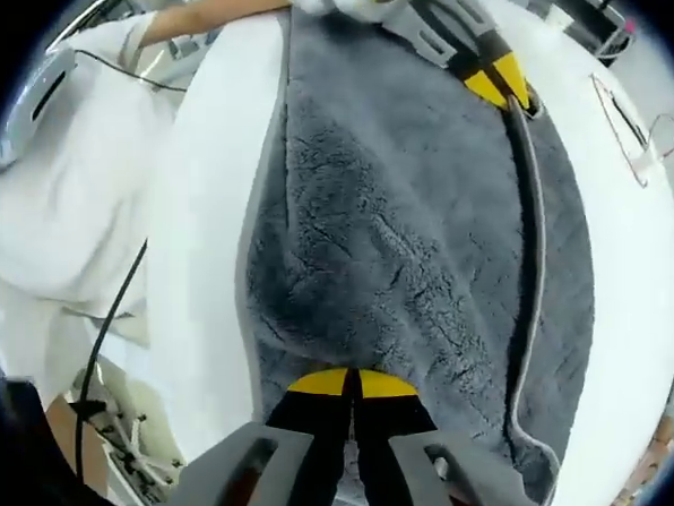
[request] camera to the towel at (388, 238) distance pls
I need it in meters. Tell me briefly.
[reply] Roughly 0.121 m from the viewpoint.
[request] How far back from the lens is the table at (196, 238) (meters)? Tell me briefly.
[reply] 0.135 m or so.
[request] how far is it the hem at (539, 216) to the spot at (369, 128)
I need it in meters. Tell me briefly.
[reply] Around 0.122 m.
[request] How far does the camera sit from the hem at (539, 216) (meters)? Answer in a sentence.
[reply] It's 0.110 m away.
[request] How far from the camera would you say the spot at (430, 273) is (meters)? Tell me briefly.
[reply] Approximately 0.117 m.
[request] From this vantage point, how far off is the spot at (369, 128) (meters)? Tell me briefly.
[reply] Approximately 0.132 m.
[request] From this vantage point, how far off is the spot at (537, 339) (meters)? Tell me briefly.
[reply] Roughly 0.105 m.
